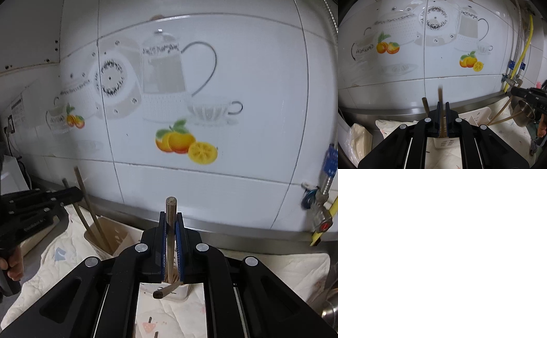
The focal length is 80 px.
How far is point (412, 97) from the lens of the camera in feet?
0.774

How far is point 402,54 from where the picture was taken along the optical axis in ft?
0.546

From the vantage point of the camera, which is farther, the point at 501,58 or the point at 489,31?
the point at 501,58

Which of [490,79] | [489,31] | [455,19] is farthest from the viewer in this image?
[490,79]

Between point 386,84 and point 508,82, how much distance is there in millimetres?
496

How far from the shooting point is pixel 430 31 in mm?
158

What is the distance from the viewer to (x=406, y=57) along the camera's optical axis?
0.173 m

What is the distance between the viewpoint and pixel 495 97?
355 mm

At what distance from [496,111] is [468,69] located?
13.16 inches

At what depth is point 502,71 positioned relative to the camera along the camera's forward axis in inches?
12.10

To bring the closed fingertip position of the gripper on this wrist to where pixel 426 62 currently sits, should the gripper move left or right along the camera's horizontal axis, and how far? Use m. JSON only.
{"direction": "left", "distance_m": 0.042}

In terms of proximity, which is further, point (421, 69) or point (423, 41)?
point (421, 69)

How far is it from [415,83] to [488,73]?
0.885 feet

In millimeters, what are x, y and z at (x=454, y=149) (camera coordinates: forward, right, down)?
(222, 40, 245)

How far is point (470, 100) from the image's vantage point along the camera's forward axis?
1.040ft

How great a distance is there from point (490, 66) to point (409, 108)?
335 millimetres

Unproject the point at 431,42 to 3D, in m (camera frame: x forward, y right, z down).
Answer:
(0.173, -0.028, -0.099)

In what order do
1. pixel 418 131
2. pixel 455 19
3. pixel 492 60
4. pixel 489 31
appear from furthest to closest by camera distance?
1. pixel 492 60
2. pixel 489 31
3. pixel 455 19
4. pixel 418 131

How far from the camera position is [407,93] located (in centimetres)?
22.5

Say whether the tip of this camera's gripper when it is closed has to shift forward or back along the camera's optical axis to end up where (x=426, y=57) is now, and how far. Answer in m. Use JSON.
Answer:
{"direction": "forward", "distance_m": 0.058}

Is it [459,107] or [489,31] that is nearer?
[489,31]

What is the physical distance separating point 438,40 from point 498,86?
37.5 cm

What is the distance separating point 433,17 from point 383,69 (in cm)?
17.9

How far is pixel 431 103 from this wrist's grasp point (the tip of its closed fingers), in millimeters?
153

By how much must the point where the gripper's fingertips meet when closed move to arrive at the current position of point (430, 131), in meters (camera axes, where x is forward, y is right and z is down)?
(-0.064, -0.012, 0.011)

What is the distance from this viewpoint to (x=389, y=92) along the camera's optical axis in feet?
0.669

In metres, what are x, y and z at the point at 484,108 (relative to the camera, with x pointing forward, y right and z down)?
(0.235, 0.139, 0.083)
